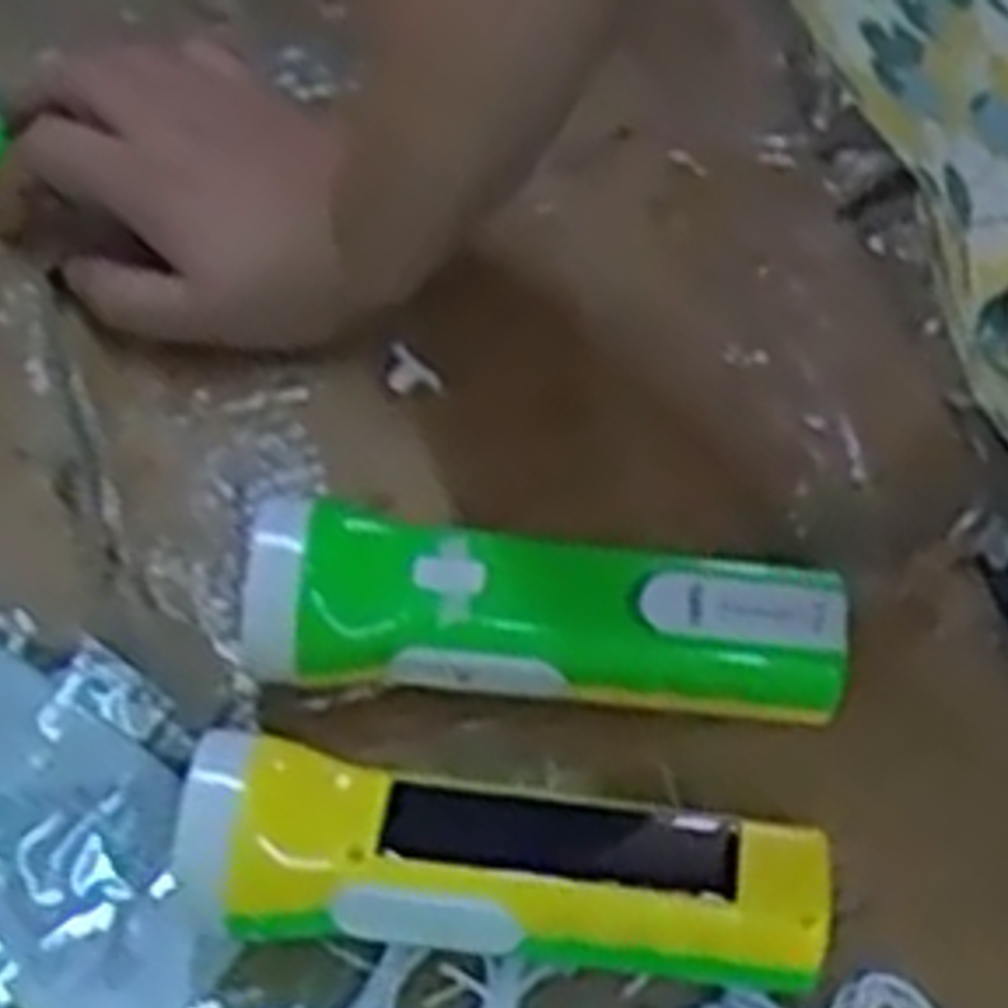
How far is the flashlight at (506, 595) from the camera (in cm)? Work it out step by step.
Opposite edges: (241, 587), (849, 630)
Actual size ≈ 17.9 cm
Size in the image = √((849 - 241)² + (630 - 587)²) = 610 px
Focal length ≈ 2080 px
Distance from the camera = focal length × actual size / size in the image = 2080 × 17.9 / 610 = 61.0 cm
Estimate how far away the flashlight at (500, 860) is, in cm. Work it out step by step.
Opposite edges: (176, 824), (831, 934)
Actual size ≈ 18.0 cm
Size in the image = √((831 - 176)² + (934 - 824)²) = 664 px
Distance from the camera = focal length × actual size / size in the image = 2080 × 18.0 / 664 = 56.4 cm
